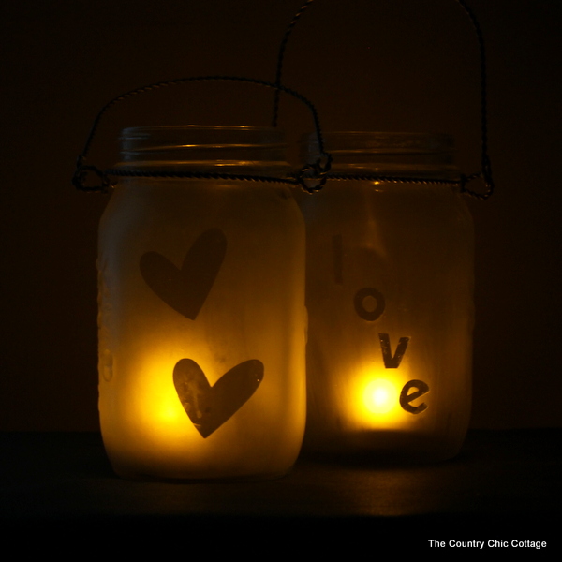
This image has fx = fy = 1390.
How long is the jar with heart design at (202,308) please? Roughly 12.9 cm.
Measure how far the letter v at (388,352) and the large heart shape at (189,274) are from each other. Roughly 9.3 cm.
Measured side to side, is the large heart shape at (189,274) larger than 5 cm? No.
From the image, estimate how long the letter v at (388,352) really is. Roughly 1.4 cm.
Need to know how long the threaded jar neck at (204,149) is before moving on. Roughly 6.1 cm.
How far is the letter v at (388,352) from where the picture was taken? Roughly 55.4 cm.
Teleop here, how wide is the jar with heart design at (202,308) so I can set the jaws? Roughly 7.5 cm.
